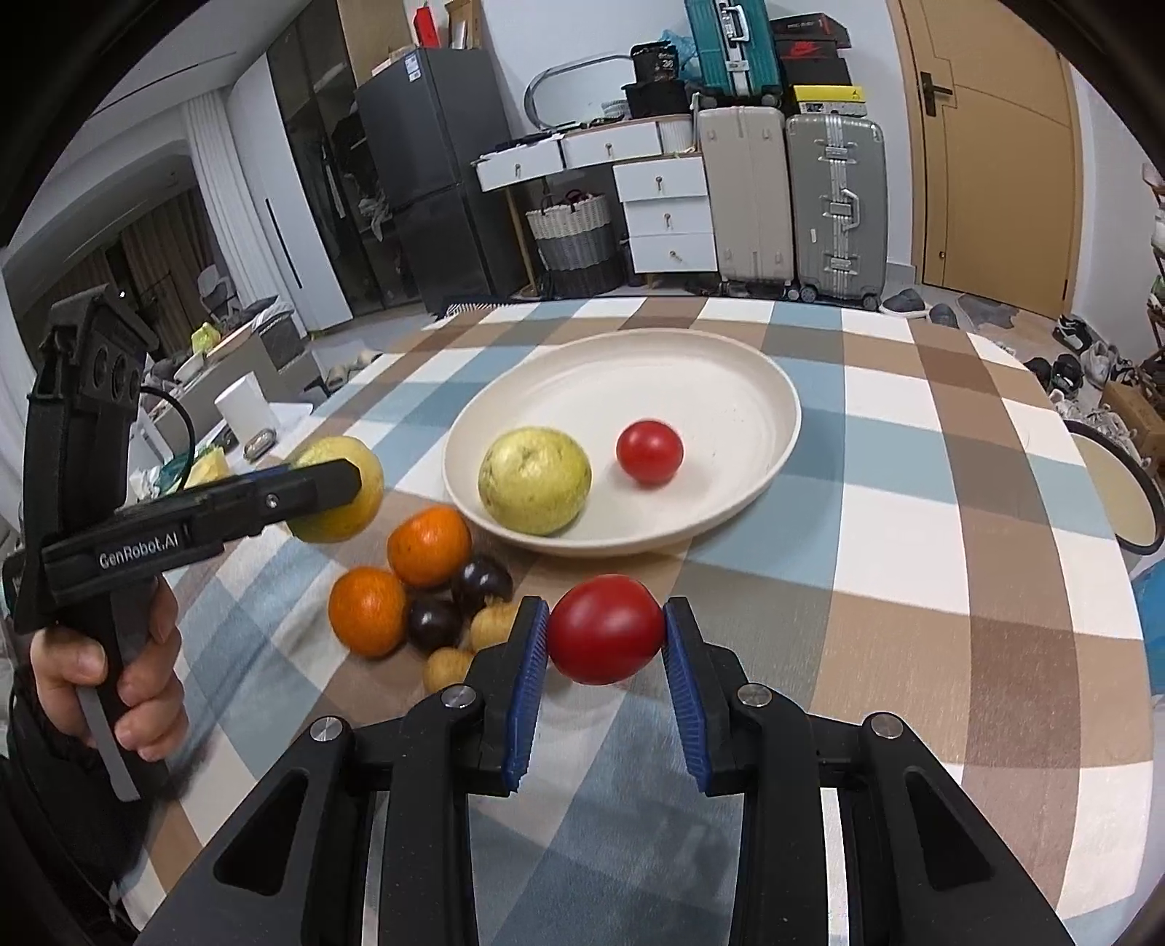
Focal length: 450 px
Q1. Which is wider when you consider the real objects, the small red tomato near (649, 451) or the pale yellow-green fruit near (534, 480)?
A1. pale yellow-green fruit

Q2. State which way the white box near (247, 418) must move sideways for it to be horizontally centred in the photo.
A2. right

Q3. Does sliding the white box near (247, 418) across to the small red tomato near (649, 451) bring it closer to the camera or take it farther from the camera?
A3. closer

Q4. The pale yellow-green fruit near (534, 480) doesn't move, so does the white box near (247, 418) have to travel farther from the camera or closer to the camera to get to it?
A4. closer

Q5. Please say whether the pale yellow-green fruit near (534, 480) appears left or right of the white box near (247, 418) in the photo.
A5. right

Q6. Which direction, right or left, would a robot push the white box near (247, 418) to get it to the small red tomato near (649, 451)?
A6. right

